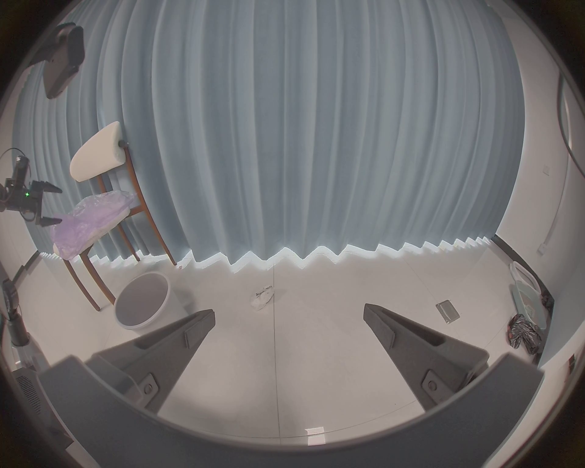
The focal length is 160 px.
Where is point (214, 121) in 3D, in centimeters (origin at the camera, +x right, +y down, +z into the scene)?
(-28.6, -41.6, 46.7)

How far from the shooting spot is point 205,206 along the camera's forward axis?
71.0 centimetres

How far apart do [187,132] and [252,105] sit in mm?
311

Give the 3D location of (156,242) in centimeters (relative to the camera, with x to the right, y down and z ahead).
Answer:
(-80.6, 4.5, 76.0)

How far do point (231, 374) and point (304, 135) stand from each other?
86.5cm

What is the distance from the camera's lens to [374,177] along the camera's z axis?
25.11 inches

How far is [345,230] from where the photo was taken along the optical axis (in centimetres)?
76.2

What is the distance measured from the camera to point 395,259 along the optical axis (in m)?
0.834

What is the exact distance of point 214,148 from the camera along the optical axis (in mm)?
514

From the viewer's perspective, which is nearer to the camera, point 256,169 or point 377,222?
point 256,169

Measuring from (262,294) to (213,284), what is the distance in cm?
29.5

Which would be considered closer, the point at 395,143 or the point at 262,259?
the point at 395,143

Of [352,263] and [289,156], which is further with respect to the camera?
[352,263]

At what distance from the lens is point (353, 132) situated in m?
0.526

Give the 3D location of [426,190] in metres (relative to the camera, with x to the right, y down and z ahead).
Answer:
(0.708, -0.233, 0.664)

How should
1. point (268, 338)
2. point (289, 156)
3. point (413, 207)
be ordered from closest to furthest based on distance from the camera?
point (268, 338) → point (289, 156) → point (413, 207)

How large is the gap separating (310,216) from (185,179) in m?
0.585

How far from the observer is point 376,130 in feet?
1.698

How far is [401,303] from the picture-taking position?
597mm

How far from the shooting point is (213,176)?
0.554 metres

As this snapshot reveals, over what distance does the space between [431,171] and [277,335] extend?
40.46 inches

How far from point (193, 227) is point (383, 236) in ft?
3.362

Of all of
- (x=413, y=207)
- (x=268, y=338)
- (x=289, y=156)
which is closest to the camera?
(x=268, y=338)
